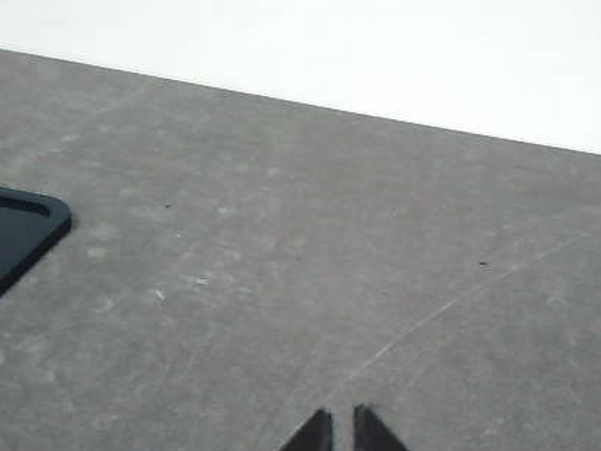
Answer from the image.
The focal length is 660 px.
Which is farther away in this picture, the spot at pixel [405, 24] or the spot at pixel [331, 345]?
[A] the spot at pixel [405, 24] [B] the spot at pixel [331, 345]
A
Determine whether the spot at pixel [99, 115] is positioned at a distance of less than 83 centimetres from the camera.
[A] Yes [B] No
A
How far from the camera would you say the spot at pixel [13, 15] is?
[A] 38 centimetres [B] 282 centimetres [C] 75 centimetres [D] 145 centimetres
C
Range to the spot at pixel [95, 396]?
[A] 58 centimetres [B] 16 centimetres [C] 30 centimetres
C
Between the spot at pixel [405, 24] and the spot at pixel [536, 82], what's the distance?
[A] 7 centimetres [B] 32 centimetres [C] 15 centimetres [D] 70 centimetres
C
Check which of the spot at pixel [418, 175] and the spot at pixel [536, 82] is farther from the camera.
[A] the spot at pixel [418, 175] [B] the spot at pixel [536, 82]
B
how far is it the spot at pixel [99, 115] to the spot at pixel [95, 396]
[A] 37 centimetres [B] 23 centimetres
A
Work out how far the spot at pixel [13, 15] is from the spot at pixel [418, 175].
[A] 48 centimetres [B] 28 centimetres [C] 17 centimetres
A
